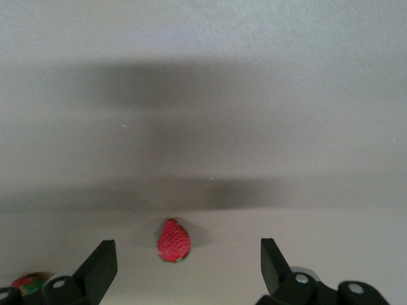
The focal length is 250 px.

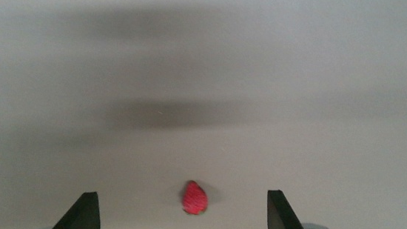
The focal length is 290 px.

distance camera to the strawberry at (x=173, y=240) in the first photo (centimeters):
22.0
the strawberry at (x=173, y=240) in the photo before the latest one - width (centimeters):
3.0
